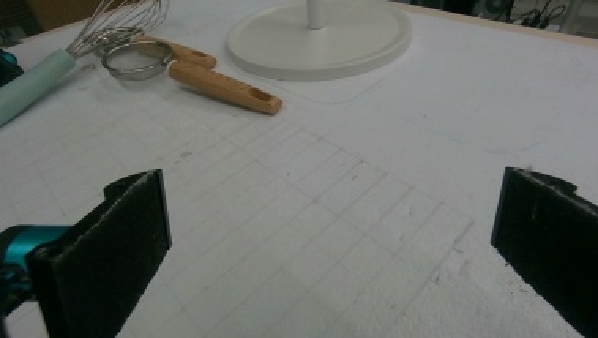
- How far away does the spot at x=286, y=114 sit from the point where this was shot? Tell me briefly.
- Maybe 28.5 centimetres.
- How far away does the spot at x=112, y=237 sit from the point where this was shot? Tell me briefly.
- Maybe 6.6 centimetres.
- How far away does the spot at x=177, y=330 sit from the point where this was shot? Tell me briefly.
- Maybe 16.1 centimetres.
- How far away does the whisk at pixel x=22, y=89 sit from the point where this was shot? Tell me briefly.
- Maybe 32.7 centimetres.
- How far away does the spot at x=354, y=334 sit from the point where this was shot? Tell me briefly.
- Maybe 15.3 centimetres.
- How far away does the spot at x=500, y=127 sit from the point where this was shot? Tell me briefly.
- Maybe 24.9 centimetres.
- I want to know how far the spot at x=131, y=163 is from the camera. Tell me briefly.
- Roughly 25.6 centimetres.
